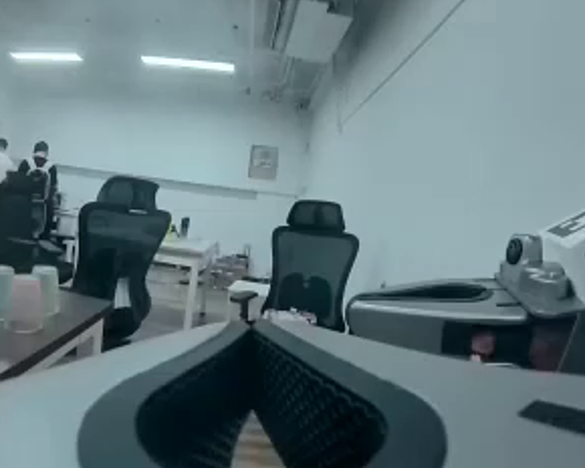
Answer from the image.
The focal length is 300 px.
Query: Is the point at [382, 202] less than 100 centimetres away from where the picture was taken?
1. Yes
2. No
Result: 2
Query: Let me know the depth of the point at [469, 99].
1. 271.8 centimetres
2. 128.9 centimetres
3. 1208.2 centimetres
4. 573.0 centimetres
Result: 2
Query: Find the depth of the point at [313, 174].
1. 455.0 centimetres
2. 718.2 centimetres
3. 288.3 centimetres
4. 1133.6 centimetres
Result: 1
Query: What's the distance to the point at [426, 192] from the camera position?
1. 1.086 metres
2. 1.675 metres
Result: 2
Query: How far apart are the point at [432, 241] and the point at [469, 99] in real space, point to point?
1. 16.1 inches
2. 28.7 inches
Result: 2
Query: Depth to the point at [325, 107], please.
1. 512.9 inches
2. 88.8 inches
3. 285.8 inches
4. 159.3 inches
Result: 4
